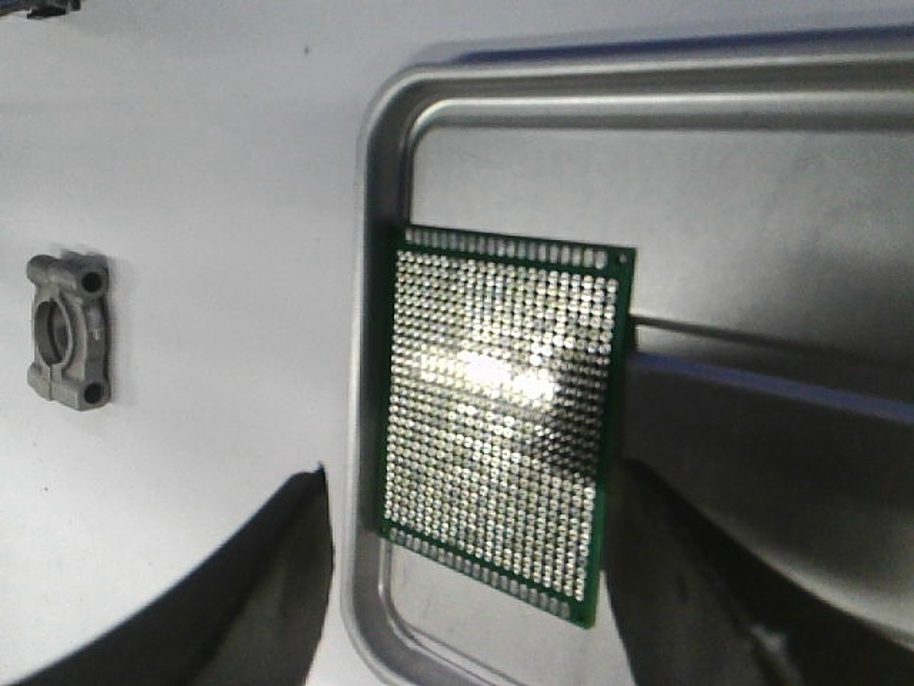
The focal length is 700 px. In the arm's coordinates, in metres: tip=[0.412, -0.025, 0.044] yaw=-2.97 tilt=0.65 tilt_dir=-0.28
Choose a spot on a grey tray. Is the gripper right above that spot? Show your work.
Grey tray: pixel (753, 167)
Going straight down, the gripper lands at: (567, 466)
Error right in the image ≈ 0.035 m
Error up in the image ≈ 0.057 m
Image right, in the arm's axes = (cos(yaw), sin(yaw)) = (cos(-2.97), sin(-2.97)) = (-0.985, -0.171)
Image up, in the arm's axes = (-sin(yaw), cos(yaw)) = (0.171, -0.985)
Move = error right × image right + error up × image up = 0.035 × (-0.985, -0.171) + 0.057 × (0.171, -0.985) = (-0.025, -0.062) m
Goal = tip + move = (0.412, -0.025) + (-0.025, -0.062) = (0.387, -0.087) m
Distance to move = √((-0.025)² + (-0.062)²) = 0.067 m
Lined up (within 0.02 m)? 0.067 ≥ 0.02, so no
